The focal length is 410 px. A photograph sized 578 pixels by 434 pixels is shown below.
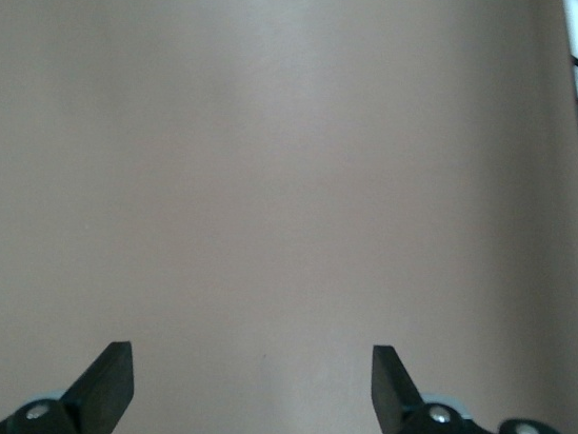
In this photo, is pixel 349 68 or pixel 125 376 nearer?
pixel 125 376

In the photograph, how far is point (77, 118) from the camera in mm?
392

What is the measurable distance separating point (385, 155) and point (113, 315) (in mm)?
317

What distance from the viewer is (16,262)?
0.392m

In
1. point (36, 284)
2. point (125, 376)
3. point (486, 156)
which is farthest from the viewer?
point (486, 156)

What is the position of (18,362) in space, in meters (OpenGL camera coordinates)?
(-0.265, -0.143, -0.395)

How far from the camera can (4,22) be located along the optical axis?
15.09 inches

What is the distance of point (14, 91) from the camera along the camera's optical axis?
38.6 cm

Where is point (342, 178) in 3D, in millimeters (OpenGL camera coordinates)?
(55, 39, -415)

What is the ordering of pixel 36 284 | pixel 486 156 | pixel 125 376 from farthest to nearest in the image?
1. pixel 486 156
2. pixel 36 284
3. pixel 125 376

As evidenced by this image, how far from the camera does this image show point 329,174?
0.414 m

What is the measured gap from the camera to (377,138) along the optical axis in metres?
0.417

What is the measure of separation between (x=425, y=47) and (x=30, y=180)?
1.379ft

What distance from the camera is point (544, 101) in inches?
16.27

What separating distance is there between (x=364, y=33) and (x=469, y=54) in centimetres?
11.3

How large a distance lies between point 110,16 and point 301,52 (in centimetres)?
19.3

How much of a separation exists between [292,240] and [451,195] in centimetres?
17.2

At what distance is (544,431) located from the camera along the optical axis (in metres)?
0.096

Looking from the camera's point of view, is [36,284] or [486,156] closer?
[36,284]

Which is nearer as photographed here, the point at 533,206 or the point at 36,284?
the point at 36,284

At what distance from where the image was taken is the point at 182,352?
16.06 inches

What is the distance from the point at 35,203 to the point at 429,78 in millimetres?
416

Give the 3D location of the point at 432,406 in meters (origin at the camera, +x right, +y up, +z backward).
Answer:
(0.038, -0.050, -0.110)
